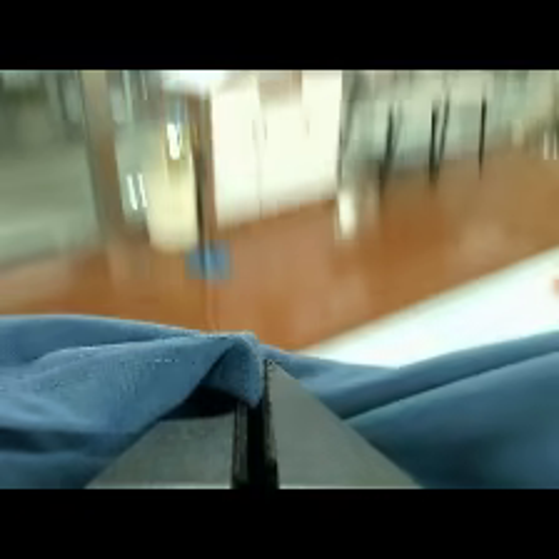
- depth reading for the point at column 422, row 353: 1080 mm
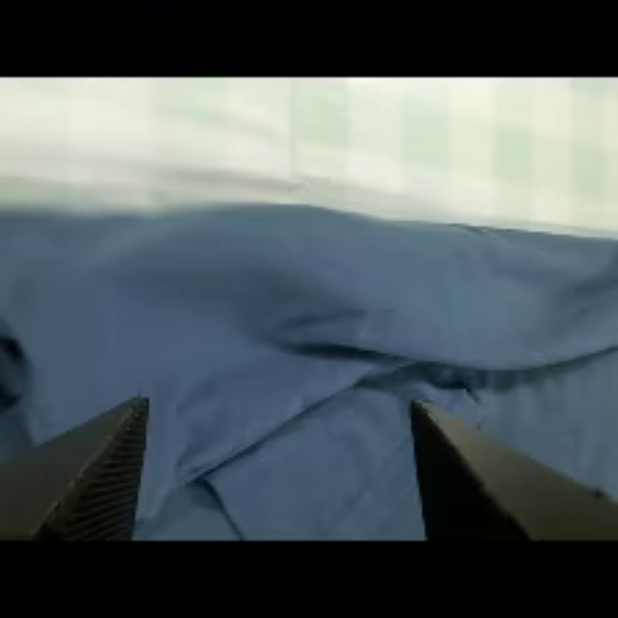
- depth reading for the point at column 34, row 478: 84 mm
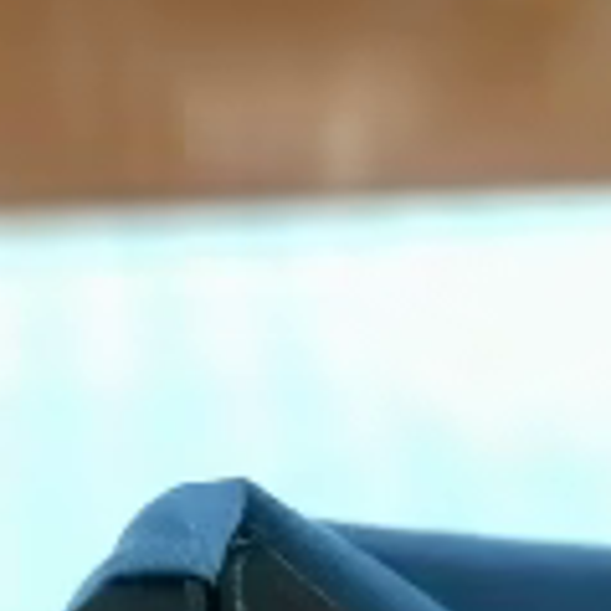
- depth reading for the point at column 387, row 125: 904 mm
